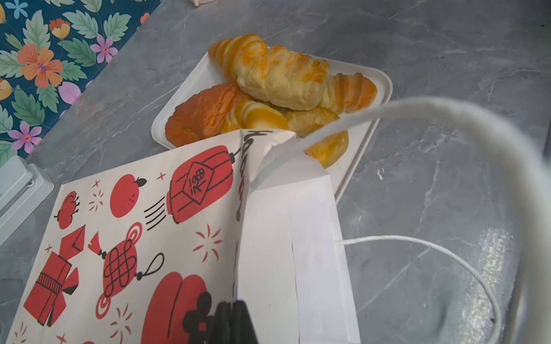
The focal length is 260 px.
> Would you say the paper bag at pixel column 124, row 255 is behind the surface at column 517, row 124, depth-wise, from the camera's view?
No.
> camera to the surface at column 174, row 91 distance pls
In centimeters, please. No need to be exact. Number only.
45
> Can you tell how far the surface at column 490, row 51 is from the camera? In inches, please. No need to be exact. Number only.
15
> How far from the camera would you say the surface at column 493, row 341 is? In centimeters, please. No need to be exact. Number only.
24
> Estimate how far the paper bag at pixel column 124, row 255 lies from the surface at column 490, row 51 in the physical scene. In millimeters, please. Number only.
463
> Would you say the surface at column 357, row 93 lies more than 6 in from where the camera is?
Yes.
